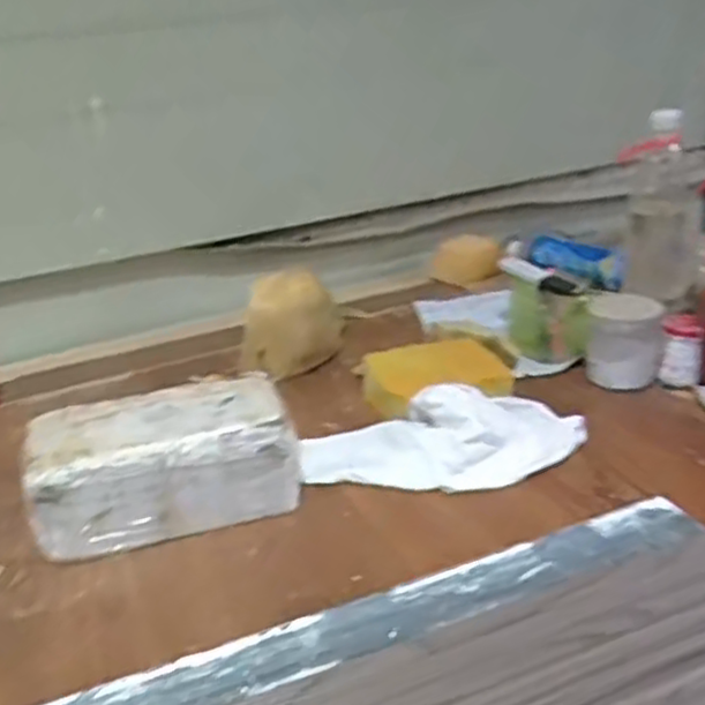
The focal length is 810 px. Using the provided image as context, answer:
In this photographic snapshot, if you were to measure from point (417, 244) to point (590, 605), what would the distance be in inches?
37.21

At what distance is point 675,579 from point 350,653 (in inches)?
9.37

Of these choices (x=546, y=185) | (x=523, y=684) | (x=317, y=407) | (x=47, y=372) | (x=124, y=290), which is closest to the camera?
(x=523, y=684)

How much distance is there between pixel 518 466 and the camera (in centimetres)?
77.7

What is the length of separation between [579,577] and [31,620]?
43.4 cm

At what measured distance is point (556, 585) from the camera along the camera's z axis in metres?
0.578

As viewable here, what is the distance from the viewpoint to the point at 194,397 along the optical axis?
30.14 inches

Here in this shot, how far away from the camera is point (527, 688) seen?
48.6 centimetres

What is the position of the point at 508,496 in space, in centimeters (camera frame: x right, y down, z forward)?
(14.7, 13.6, 75.9)

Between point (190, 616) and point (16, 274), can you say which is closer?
point (190, 616)

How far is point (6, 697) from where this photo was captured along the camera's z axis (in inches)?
22.88

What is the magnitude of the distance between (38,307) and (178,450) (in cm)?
67.0

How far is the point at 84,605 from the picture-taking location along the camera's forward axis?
2.169 feet

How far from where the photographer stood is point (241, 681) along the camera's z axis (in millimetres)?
519

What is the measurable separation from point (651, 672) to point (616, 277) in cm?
82.3

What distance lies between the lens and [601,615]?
542 millimetres

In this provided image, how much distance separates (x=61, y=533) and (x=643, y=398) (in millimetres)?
640

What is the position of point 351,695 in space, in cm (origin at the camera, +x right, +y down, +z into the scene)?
(-0.1, 21.4, 49.7)

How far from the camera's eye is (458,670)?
0.507 m

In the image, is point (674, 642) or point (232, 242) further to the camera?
point (232, 242)

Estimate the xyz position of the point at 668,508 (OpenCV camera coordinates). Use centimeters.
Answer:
(25.9, 12.8, 65.7)

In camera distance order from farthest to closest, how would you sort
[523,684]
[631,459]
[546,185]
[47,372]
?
[546,185], [47,372], [631,459], [523,684]

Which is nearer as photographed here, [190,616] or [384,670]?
[384,670]
